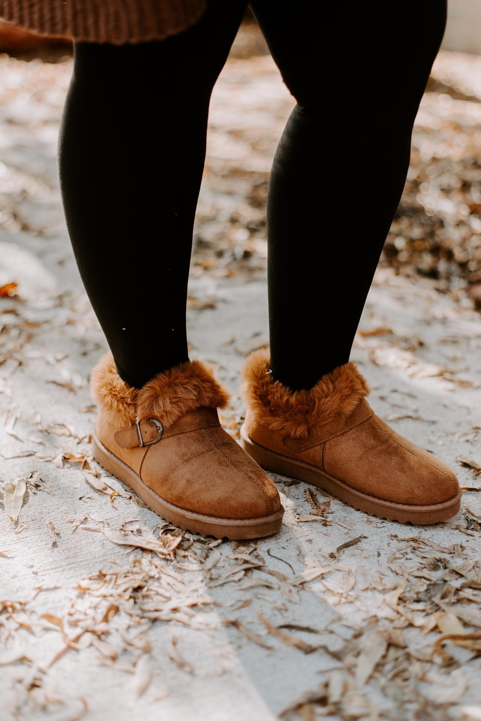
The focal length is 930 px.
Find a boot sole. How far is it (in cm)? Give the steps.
Position in the image: (346, 490)
Opposite edges: (242, 447), (448, 518)
Size in pixels = √((448 − 242)² + (518 − 447)²) = 218 px
True size ≈ 22.5 cm
Depth = focal length × true size ÷ size in pixels = 930 × 22.5 ÷ 218 = 96.0 cm
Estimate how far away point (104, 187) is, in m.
0.825
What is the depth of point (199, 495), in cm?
89.7
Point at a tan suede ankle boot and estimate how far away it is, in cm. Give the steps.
Position in the image: (342, 445)
Opposite edges: (243, 387), (457, 511)
Size in pixels = √((457 − 243)² + (511 − 387)²) = 247 px
True size ≈ 25.5 cm
Depth = focal length × true size ÷ size in pixels = 930 × 25.5 ÷ 247 = 96.0 cm
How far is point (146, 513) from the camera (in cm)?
94.5
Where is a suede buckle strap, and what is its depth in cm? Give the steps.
Position in the image: (154, 427)
Opposite edges: (115, 440), (217, 415)
Size in pixels = √((217 − 115)² + (440 − 415)²) = 105 px
True size ≈ 10.6 cm
Depth = focal length × true size ÷ size in pixels = 930 × 10.6 ÷ 105 = 93.9 cm
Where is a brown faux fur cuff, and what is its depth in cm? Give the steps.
Position in the image: (156, 393)
Opposite edges: (93, 393), (227, 393)
Size in pixels = 227 − 93 = 134 px
True size ≈ 13.5 cm
Depth = focal length × true size ÷ size in pixels = 930 × 13.5 ÷ 134 = 93.7 cm
